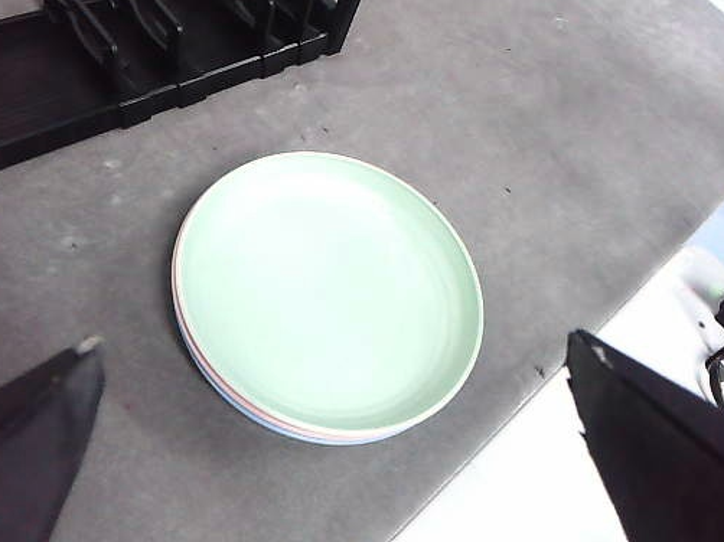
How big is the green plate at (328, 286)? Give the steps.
True span ≈ 20.2 cm
Opposite edges: (201, 198), (457, 390)
Span in pixels = sqrt((457 - 201)^2 + (390 - 198)^2) = 320 px
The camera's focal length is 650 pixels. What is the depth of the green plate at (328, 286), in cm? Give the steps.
Depth = focal length * true span / span in pixels = 650 * 20.2 / 320 = 41.0 cm
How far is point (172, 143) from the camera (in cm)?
49.1
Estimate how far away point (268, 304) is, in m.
0.428
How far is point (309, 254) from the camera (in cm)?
45.8
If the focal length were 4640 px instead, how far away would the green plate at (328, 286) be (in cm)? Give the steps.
Depth = focal length * true span / span in pixels = 4640 * 20.2 / 320 = 292.9 cm
